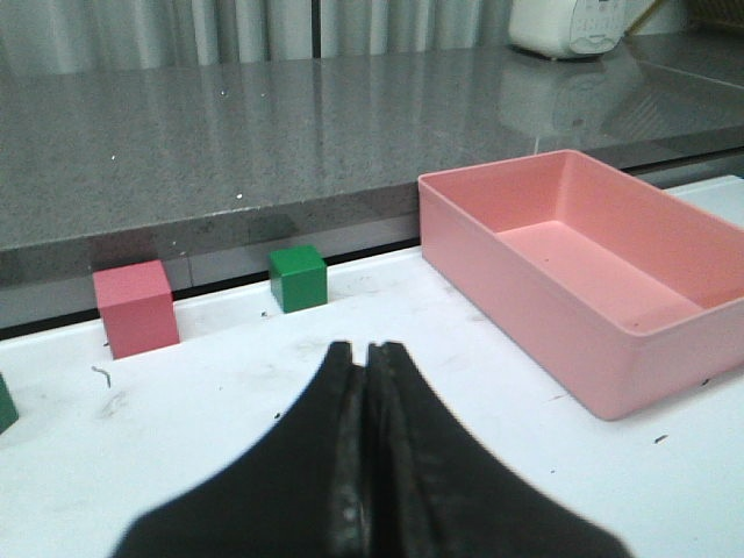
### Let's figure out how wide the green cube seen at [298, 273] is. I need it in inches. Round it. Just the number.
2

